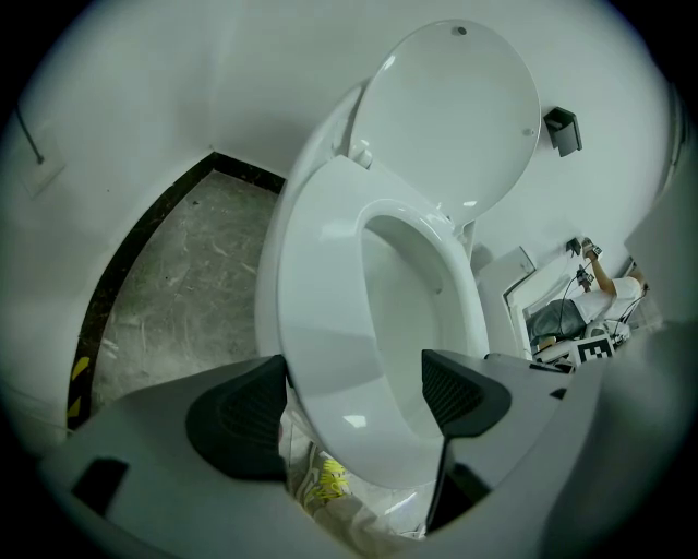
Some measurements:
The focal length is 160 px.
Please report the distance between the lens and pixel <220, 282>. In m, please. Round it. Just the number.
0.42

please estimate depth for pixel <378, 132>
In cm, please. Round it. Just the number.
21

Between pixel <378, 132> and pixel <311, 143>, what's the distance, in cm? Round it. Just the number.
12

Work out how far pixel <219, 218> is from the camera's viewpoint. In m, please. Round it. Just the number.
0.49

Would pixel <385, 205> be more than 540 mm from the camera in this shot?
no

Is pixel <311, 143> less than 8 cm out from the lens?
no

